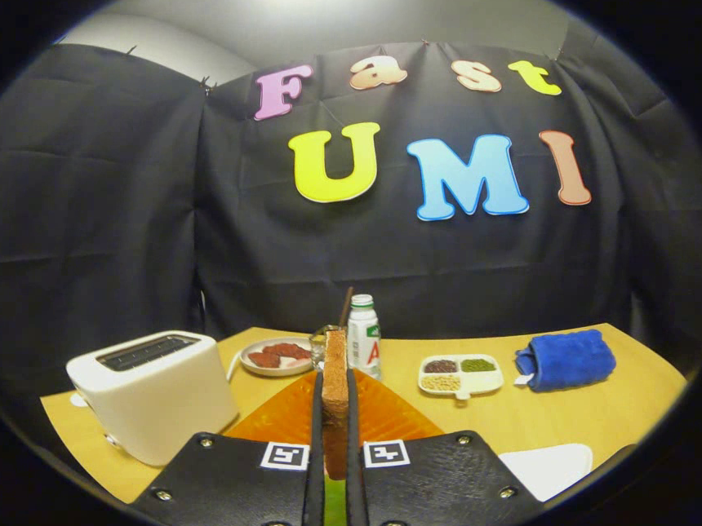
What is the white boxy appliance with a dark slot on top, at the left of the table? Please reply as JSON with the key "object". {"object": "toaster"}
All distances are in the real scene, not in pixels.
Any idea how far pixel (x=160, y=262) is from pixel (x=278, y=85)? 0.921 m
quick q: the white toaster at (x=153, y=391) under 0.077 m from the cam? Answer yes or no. no
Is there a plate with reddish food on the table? Yes, there is a plate with reddish food on the table.
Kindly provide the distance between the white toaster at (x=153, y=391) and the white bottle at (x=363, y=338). 0.329 m
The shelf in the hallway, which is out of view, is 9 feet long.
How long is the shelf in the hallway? 9 feet
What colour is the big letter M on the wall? The big letter M is blue.
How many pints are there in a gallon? There are 8 pints in a gallon.
